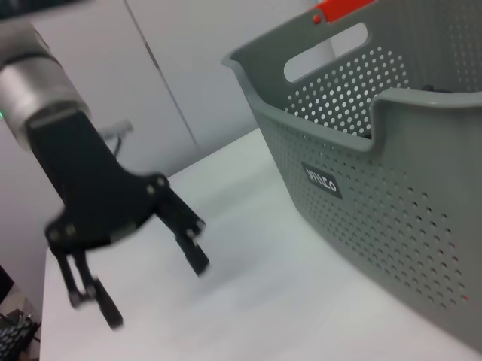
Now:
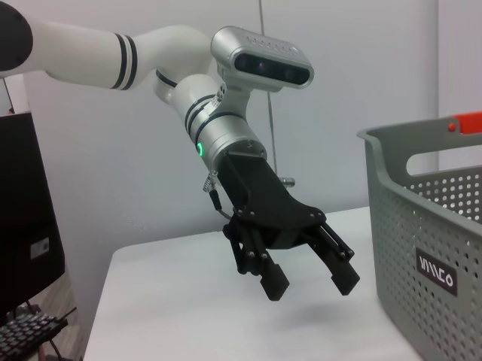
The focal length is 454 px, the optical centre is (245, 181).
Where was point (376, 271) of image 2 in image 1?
[286, 187]
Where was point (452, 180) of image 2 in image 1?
[333, 72]
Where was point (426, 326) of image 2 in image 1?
[333, 229]
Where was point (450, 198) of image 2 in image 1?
[337, 91]
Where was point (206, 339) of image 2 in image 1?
[149, 308]
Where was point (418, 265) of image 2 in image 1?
[308, 177]
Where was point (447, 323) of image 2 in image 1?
[346, 224]
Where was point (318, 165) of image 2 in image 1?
[218, 91]
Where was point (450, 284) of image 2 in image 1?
[334, 189]
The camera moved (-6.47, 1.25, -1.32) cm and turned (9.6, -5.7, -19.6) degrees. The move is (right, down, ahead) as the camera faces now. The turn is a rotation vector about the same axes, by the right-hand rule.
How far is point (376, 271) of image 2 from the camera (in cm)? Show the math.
Same point in image 1: (286, 187)
Lens distortion: small
Corrected for the turn = (286, 187) rotated by (-9.6, 5.7, 19.6) degrees = (315, 285)
Parallax in x = 315 - 376 = -61 px
Pixels from centre = 315 - 245 = 70 px
Depth = (focal length × move right - pixels from centre × move ahead) / parallax = (454 × (-6.47) - 70 × (-1.32)) / (-61) = (-2937.38 - (-92.4)) / (-61) = -2844.98 / (-61) = 46.6 cm
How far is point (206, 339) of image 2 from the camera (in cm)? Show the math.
Same point in image 1: (149, 308)
Lens distortion: small
Corrected for the turn = (149, 308) rotated by (-9.6, 5.7, 19.6) degrees = (139, 355)
Parallax in x = 139 - 206 = -67 px
Pixels from centre = 139 - 245 = -106 px
Depth = (focal length × move right - pixels from centre × move ahead) / parallax = (454 × (-6.47) - (-106) × (-1.32)) / (-67) = (-2937.38 - 139.92) / (-67) = -3077.3 / (-67) = 45.9 cm
